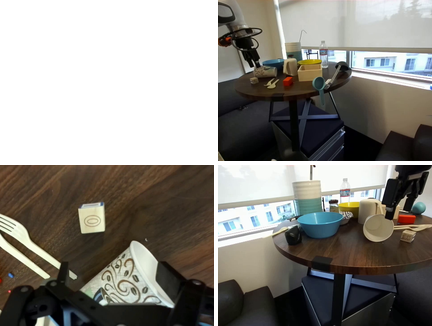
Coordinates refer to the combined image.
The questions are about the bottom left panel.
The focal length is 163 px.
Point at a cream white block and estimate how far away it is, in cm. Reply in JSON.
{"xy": [92, 221], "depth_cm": 19.5}
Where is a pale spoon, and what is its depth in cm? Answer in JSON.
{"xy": [6, 245], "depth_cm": 24.5}
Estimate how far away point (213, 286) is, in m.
0.25
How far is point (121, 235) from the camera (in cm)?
22.9
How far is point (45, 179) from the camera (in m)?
0.21
